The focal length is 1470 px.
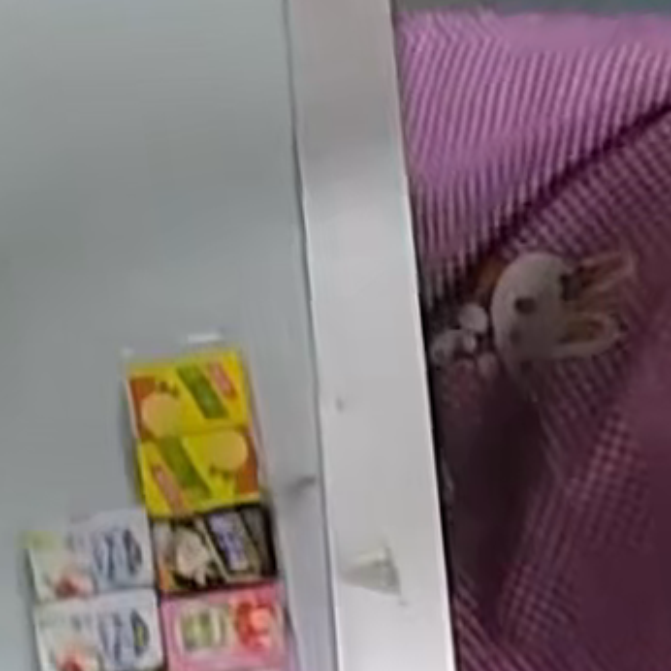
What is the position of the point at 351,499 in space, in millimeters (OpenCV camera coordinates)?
(3, 35, 317)

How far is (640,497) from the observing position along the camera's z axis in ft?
1.196

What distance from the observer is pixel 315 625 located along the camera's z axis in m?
0.309

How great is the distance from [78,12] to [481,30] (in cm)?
17.6

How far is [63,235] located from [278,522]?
82 millimetres

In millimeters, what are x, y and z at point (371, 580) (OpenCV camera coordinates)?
(8, 52, 314)

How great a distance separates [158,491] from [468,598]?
0.140m

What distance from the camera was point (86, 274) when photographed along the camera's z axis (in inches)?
13.00

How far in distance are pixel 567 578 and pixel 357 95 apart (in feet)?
0.433

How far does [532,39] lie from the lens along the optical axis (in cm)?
48.1

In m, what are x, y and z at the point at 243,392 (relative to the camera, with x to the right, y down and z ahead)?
(-0.020, 0.012, 0.318)

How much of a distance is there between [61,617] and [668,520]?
14.8 centimetres

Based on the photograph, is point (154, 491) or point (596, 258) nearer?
point (154, 491)

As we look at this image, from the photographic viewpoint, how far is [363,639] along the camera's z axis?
1.025ft

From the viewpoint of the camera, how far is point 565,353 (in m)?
0.406

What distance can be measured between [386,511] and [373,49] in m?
0.114

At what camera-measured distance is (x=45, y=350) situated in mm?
327

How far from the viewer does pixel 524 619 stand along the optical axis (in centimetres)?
38.8

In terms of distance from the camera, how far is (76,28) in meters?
0.350
